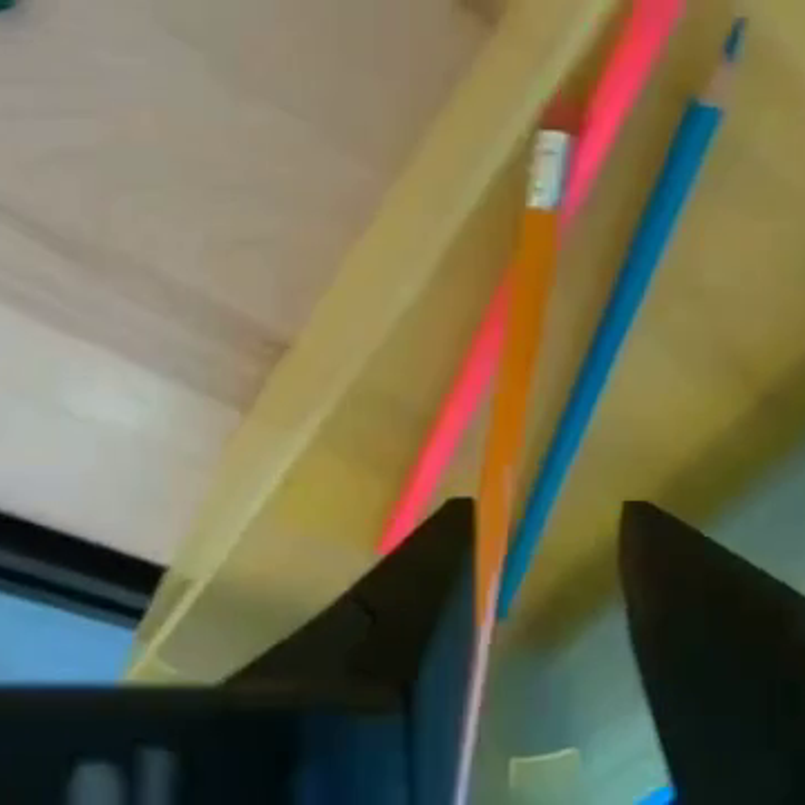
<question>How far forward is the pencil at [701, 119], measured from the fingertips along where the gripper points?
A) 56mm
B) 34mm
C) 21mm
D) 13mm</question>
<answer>A)</answer>
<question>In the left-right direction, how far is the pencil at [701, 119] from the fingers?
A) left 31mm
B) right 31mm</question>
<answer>B)</answer>
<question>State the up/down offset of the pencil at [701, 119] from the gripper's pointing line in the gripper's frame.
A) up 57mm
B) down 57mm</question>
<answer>A)</answer>
